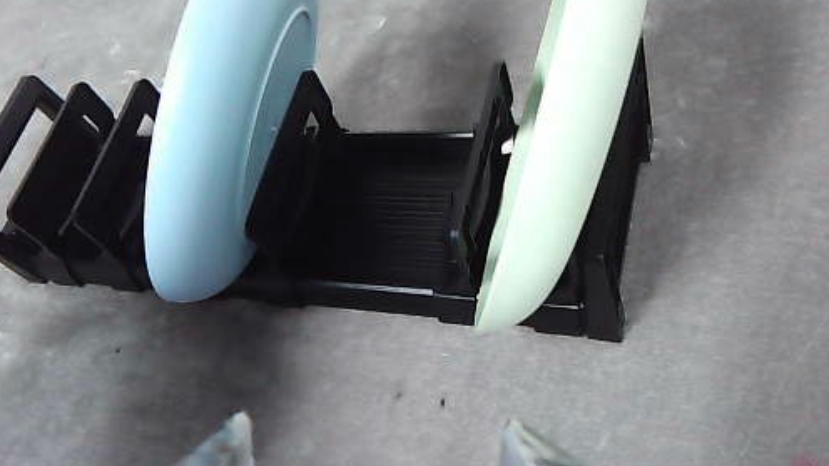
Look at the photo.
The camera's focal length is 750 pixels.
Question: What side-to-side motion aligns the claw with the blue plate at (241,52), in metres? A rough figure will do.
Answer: 0.05 to the left

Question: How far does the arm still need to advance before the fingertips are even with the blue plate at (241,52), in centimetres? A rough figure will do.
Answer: 20

